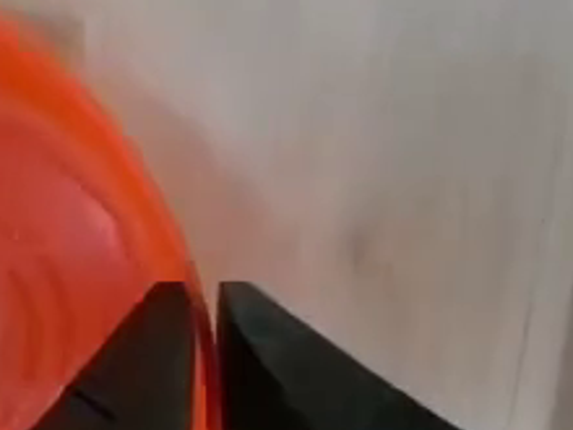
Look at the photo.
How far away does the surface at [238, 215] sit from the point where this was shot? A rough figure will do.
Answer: 6 inches
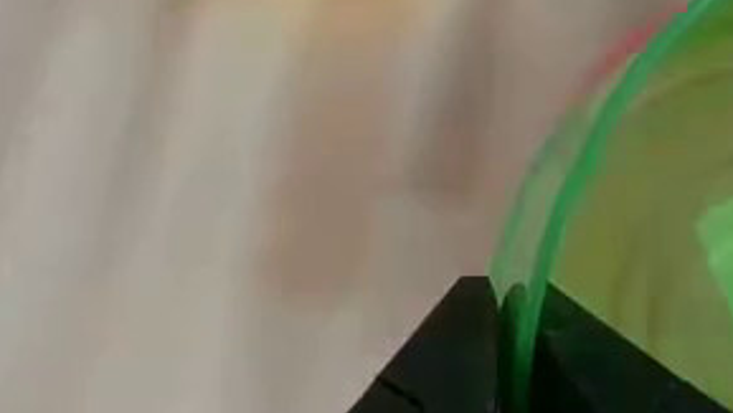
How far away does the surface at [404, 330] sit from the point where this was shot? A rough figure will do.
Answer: 12 inches
